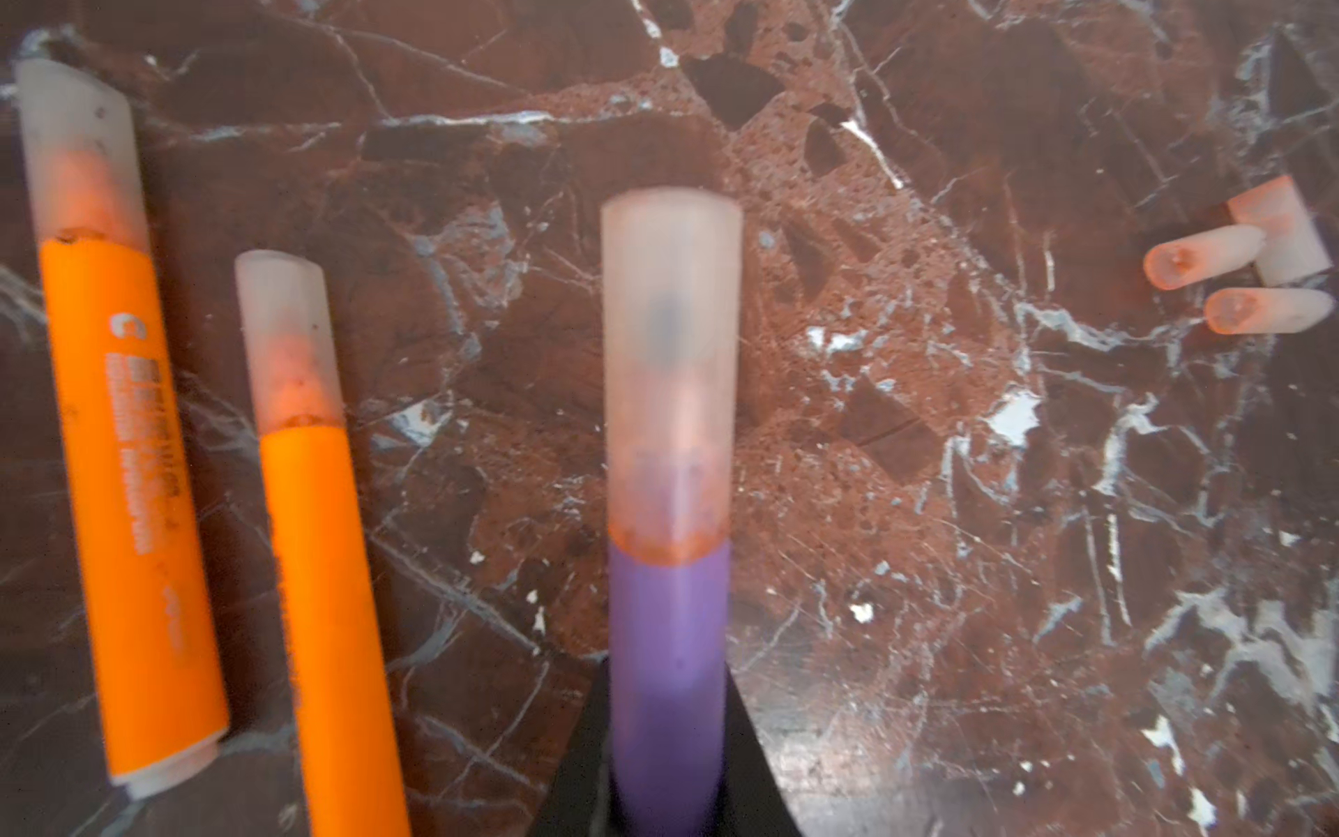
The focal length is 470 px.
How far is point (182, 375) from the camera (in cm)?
10.4
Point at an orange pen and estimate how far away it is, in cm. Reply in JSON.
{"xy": [337, 672], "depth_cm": 9.3}
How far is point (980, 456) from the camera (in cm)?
14.4
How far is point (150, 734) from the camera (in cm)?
8.4
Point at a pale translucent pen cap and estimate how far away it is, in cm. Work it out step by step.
Location: (281, 283)
Opposite edges: (276, 251), (301, 426)
Span in pixels = sqrt((301 - 276)^2 + (426 - 251)^2) = 177 px
True span ≈ 3.5 cm
Depth = focal length * true span / span in pixels = 470 * 3.5 / 177 = 9.3 cm
